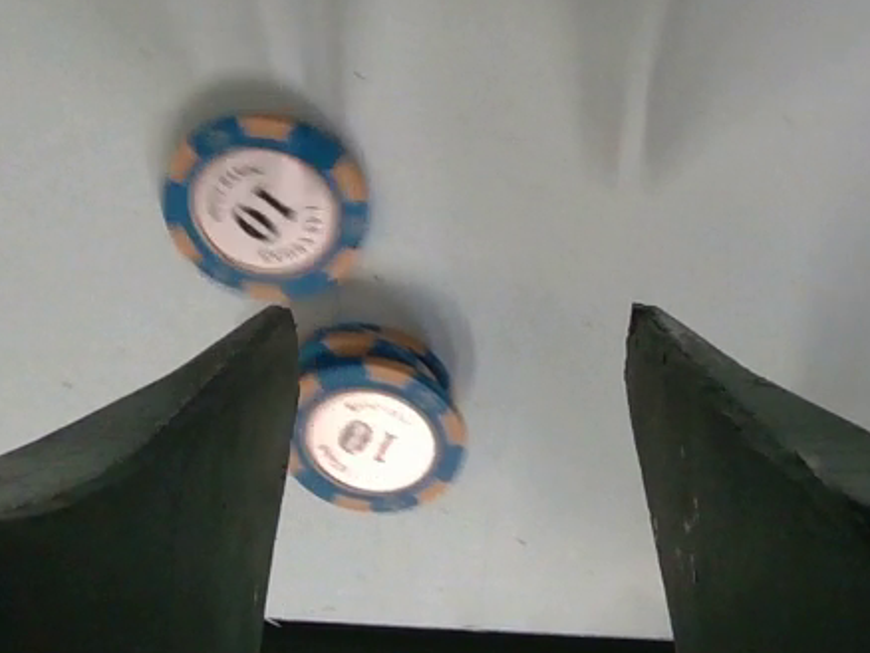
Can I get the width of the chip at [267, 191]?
1.6 inches

